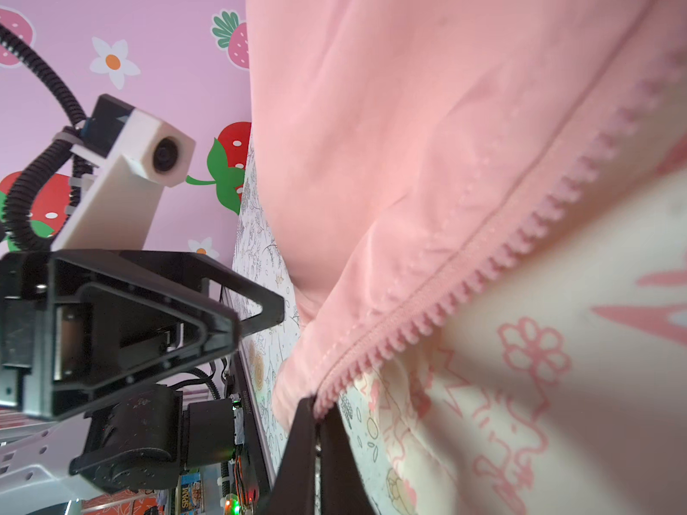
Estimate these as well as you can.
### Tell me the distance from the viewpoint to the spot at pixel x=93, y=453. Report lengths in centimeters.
Approximately 25.6 centimeters.

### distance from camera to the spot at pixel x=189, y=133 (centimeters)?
Approximately 48.1 centimeters.

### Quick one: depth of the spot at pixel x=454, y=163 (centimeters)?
Approximately 6.4 centimeters.

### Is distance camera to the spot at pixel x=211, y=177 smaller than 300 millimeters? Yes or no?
No.

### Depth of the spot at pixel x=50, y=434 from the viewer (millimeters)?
Approximately 261 millimeters.

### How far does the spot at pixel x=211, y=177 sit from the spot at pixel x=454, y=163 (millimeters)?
Approximately 545 millimeters.

